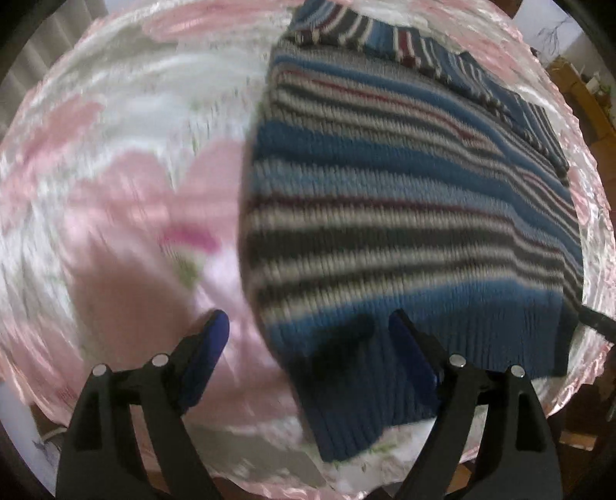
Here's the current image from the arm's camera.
[request] Estimate how far from the lens the striped knit sweater near x=404, y=200 is. Answer in centimeters. Leave out the unit. It may not be in the frame, in which case answer None.
[reply] 14.1
[request] Point to the shiny pink floral cloth. It may not be in the frame, in which case answer None.
[reply] x=116, y=154
[request] quick check: point x=417, y=361 or point x=464, y=220 closer to cam?
[reply] point x=417, y=361
